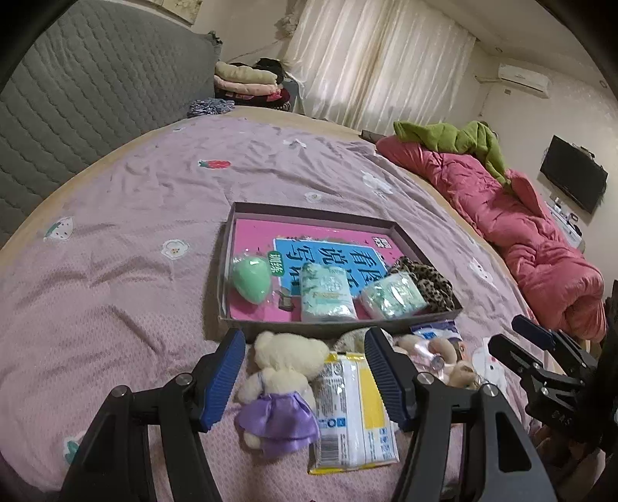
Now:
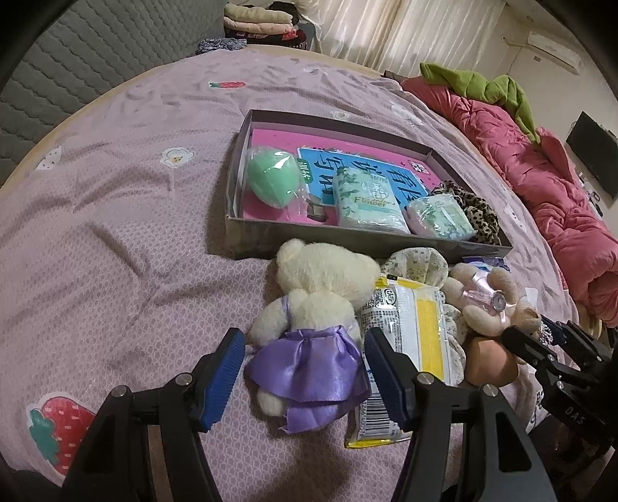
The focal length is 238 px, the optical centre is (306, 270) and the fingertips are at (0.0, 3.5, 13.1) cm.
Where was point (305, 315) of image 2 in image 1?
[273, 385]
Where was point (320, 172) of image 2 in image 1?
[290, 263]
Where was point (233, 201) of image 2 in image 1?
[222, 302]
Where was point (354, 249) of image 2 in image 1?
[310, 335]
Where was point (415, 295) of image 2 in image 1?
[358, 366]
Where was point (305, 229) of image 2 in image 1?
[273, 325]
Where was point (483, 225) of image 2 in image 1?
[434, 294]
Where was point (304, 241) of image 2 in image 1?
[273, 332]
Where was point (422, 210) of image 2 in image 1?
[373, 294]
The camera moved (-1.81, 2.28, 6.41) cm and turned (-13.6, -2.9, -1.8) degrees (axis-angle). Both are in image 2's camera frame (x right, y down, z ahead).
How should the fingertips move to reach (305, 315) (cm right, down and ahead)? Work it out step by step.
Same point in image 1: (273, 385)
Lens distortion: too large to triangulate
Depth by eye ≈ 11.6 cm
Right of the camera = (x - centre x) · depth / focal length = (305 - 306) · 11.6 / 238 = 0.0 cm
Down from the camera = (y - centre y) · depth / focal length = (315 - 270) · 11.6 / 238 = 2.2 cm
From the fingertips = (right, down, depth) - fingertips = (0.0, 2.2, 11.6) - (0.0, 3.5, 13.1) = (0.0, -1.3, -1.5) cm
If I closed now, would that point be between the fingertips? maybe
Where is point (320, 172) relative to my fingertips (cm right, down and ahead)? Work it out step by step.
Same point in image 1: (290, 263)
Lens distortion: too large to triangulate
Depth by eye ≈ 23.9 cm
Right of the camera ≈ 1.4 cm
Down from the camera ≈ -10.5 cm
From the fingertips = (right, down, depth) - fingertips = (1.4, -10.5, 23.9) - (0.0, 3.5, 13.1) = (1.4, -14.0, 10.8) cm
If I closed now, would that point be between the fingertips? no
